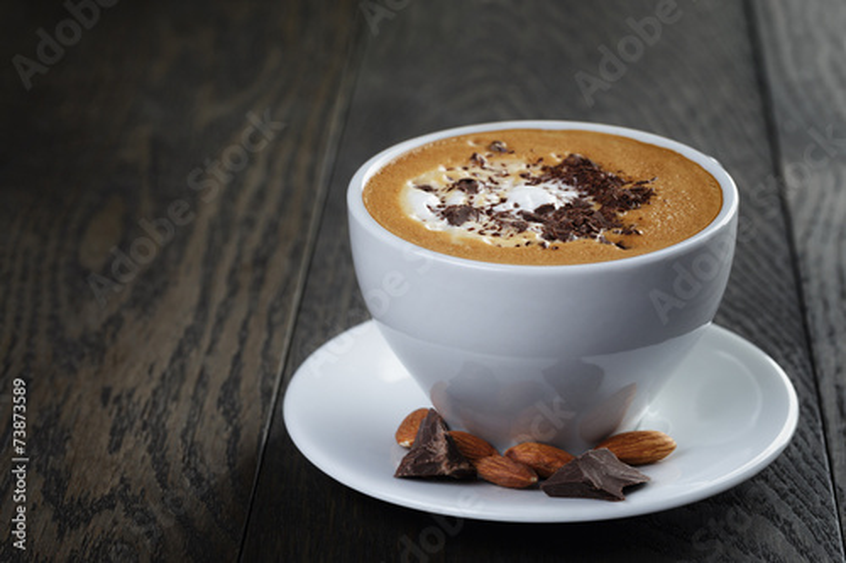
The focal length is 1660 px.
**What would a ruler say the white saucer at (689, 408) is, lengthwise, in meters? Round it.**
Approximately 0.15 meters.

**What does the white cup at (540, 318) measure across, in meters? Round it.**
My estimate is 0.10 meters.

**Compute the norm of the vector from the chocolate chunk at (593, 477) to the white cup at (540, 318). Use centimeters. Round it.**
They're about 5 centimeters apart.

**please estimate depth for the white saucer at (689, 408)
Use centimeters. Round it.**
Around 50 centimeters.

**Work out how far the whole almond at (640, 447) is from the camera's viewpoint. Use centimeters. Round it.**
That's 47 centimeters.

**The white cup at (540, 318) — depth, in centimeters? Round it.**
46 centimeters, roughly.

